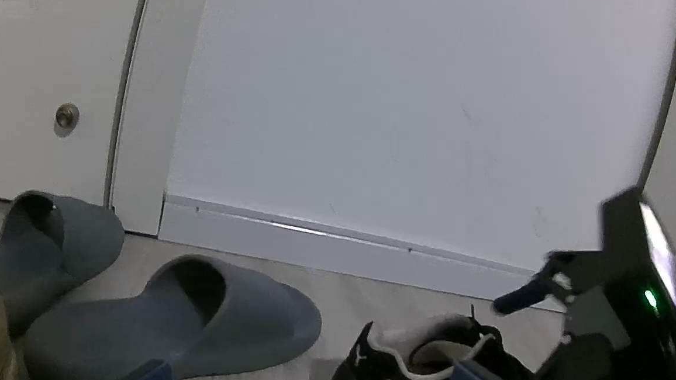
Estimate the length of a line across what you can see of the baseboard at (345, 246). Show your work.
Actual size: about 5.6 cm
Edge pixels: (341, 272), (349, 230)
Apparent size = sqrt((349 - 341)^2 + (272 - 230)^2) = 43 px
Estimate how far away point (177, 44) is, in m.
0.430
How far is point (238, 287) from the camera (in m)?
0.316
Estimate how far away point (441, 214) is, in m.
0.577
